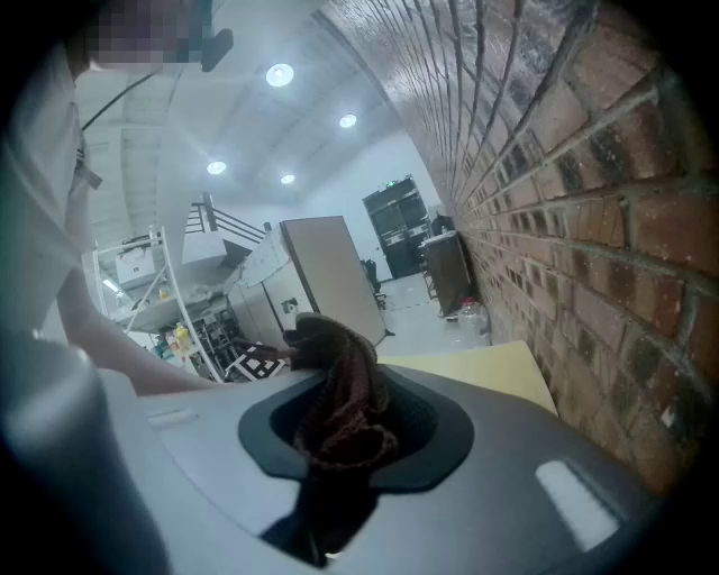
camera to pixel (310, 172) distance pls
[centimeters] about 555cm
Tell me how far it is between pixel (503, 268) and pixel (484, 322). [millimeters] about 981mm
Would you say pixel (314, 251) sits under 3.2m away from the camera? yes
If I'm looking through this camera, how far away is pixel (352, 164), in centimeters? about 511cm
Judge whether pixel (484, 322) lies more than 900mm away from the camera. yes
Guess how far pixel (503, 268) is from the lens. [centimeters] about 55cm
